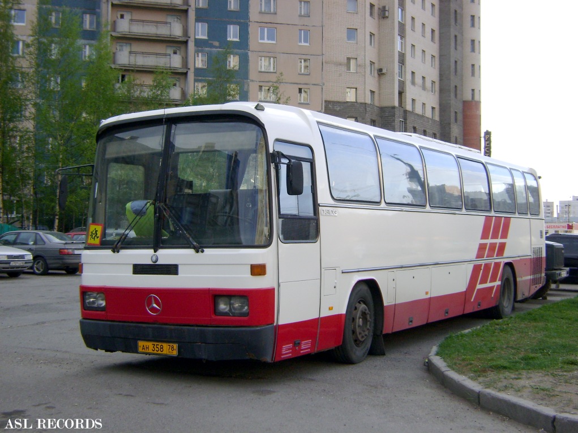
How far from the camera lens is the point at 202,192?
7637 millimetres

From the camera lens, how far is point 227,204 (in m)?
7.46

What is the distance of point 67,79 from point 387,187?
119ft

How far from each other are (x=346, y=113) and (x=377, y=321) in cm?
5547

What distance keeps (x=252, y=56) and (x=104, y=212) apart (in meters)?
56.3

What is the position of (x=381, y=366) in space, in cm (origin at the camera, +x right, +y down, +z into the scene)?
(122, 196, 923)

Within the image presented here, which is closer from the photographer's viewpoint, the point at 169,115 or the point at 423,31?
the point at 169,115

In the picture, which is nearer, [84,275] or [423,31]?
[84,275]

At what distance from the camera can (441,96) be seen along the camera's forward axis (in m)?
78.1

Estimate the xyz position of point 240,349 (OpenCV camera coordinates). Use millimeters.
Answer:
(-503, 1372, 7277)

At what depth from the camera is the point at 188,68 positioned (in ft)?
200

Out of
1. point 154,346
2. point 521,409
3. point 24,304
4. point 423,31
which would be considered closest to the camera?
point 521,409

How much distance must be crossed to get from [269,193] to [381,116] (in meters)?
60.4

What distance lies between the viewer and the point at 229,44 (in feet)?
181

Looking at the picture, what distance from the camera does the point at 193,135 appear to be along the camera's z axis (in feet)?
25.9

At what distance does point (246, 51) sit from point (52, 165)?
1050 inches

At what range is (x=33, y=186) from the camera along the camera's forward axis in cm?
4244

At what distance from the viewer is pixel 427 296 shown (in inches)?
446

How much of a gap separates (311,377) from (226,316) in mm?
1552

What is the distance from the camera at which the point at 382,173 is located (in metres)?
10.1

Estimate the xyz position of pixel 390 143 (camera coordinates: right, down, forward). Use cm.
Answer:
(155, -111, 1069)

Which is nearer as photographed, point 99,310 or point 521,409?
point 521,409

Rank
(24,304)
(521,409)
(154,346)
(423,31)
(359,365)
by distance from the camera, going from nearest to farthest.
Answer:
1. (521,409)
2. (154,346)
3. (359,365)
4. (24,304)
5. (423,31)
